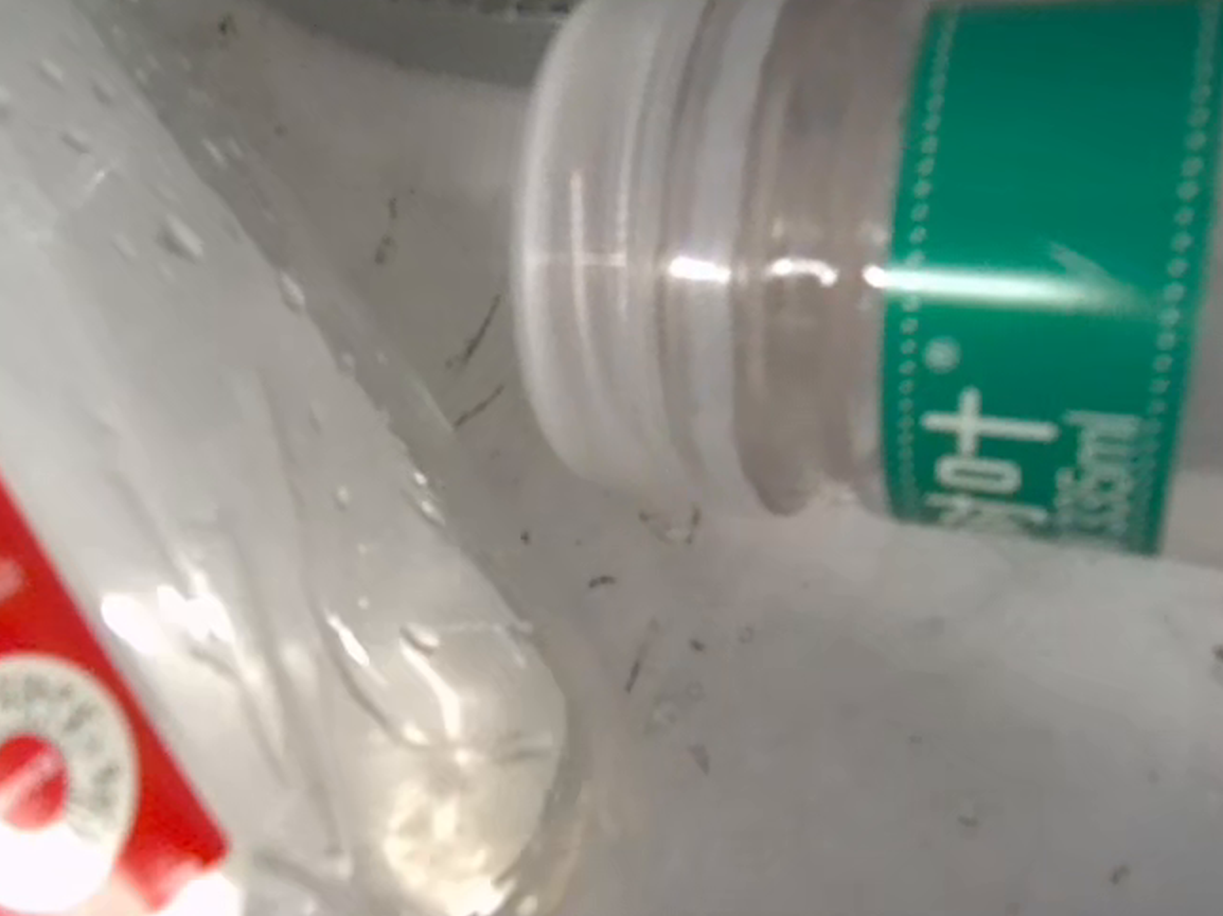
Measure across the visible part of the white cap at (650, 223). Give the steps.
Actual span: about 1.7 cm
Endpoints: (515, 213), (738, 231)
Span in pixels = sqrt((738 - 515)^2 + (231 - 213)^2) = 224 px
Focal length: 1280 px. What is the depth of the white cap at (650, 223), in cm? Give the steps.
Depth = focal length * actual span / span in pixels = 1280 * 1.7 / 224 = 9.7 cm
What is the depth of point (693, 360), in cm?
9.3
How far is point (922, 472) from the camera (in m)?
0.089
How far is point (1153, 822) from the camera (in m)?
0.109
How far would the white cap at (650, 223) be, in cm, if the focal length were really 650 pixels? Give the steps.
Depth = focal length * actual span / span in pixels = 650 * 1.7 / 224 = 4.9 cm
